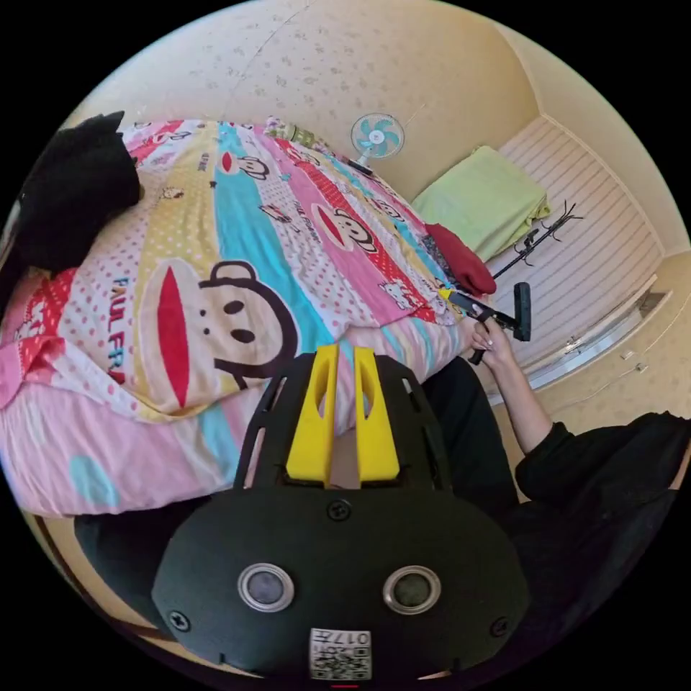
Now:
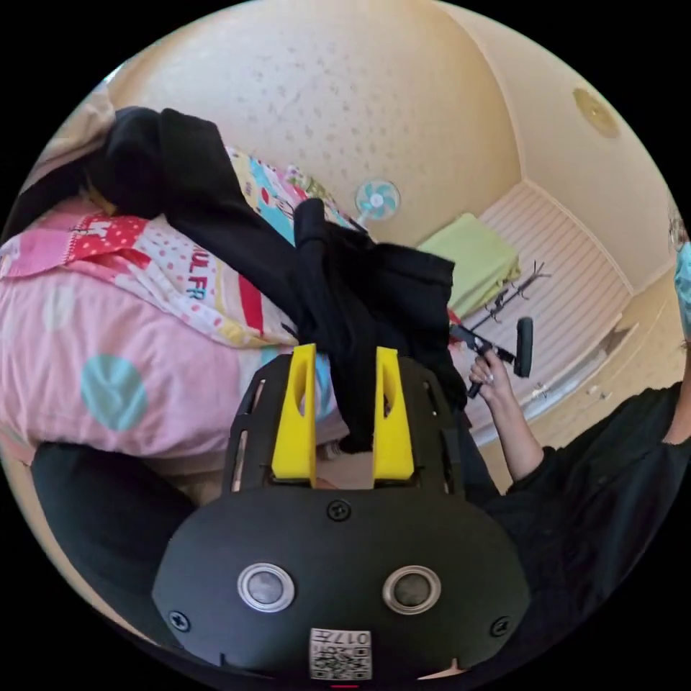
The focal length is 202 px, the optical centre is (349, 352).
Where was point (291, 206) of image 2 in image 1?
[264, 164]
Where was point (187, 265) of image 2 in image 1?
[106, 325]
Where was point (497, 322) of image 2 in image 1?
[528, 264]
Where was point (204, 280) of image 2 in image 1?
[122, 336]
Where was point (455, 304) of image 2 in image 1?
[480, 245]
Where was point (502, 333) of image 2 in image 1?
[532, 276]
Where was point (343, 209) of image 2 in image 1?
[339, 152]
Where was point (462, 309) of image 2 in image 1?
[488, 251]
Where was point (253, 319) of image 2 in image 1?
[177, 376]
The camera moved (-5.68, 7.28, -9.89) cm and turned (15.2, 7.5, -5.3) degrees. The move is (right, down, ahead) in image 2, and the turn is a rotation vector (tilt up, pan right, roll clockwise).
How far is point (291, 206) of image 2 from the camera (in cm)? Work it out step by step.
Match in image 1: (264, 164)
Lens distortion: too large to triangulate
Depth by eye ≈ 63.3 cm
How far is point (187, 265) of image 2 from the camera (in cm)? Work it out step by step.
Match in image 1: (106, 325)
Lens distortion: too large to triangulate
Depth by eye ≈ 17.8 cm
